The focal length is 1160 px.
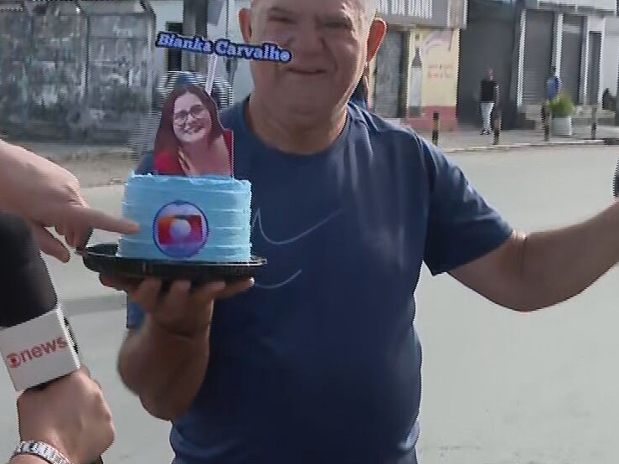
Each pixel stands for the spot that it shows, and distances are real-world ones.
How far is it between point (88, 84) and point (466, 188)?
1054 inches

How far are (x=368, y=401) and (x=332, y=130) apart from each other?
0.53 m

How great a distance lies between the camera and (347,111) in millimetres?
2390

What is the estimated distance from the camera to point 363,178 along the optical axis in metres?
2.26

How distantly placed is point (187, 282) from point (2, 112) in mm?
30080

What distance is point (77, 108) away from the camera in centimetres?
2866

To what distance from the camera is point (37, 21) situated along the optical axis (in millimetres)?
29446

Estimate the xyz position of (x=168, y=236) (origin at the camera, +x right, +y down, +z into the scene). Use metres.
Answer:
(-0.22, 0.01, 1.82)

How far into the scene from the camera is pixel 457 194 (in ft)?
7.98

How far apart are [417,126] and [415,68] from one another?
1462 mm

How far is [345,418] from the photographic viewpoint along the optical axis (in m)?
2.15

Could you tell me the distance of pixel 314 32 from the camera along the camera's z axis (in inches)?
86.6

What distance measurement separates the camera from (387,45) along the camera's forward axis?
93.9 ft

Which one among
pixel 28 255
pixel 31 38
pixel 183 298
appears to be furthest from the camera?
pixel 31 38

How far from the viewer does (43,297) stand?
1.53 meters

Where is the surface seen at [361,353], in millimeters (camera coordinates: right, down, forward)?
(97, 228, 2162)

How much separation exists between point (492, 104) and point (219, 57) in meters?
28.0

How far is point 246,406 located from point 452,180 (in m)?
0.68

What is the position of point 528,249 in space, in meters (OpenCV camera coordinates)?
(0.48, 0.04, 2.51)

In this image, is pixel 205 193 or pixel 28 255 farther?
pixel 205 193

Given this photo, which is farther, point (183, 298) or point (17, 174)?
point (17, 174)

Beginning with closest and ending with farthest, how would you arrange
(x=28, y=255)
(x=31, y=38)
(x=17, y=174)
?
(x=28, y=255), (x=17, y=174), (x=31, y=38)

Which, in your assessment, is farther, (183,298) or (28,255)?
(183,298)
